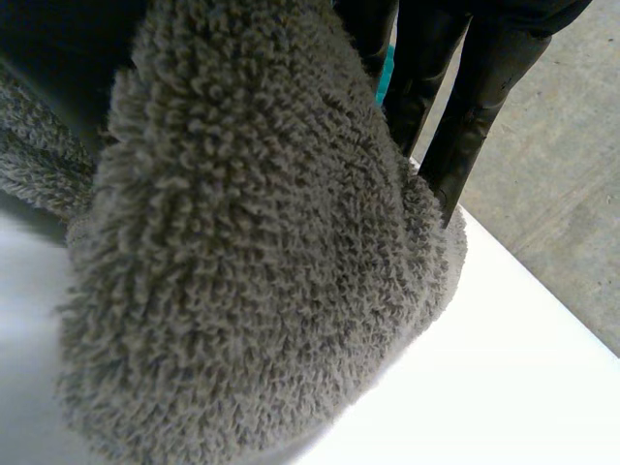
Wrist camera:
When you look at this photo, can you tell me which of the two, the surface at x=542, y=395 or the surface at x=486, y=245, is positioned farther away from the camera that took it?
The surface at x=486, y=245 is farther.
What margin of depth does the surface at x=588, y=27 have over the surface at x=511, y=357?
Just about 12.6 inches.
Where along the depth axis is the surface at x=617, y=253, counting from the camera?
Its depth is about 20.9 inches.
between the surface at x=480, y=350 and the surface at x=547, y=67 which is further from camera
I'd go with the surface at x=547, y=67.
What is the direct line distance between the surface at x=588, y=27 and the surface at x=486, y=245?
Close to 15.1 inches.
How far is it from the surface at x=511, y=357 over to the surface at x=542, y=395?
approx 1.1 inches
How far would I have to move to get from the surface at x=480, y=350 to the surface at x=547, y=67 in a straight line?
Around 22.8 inches, point to point.
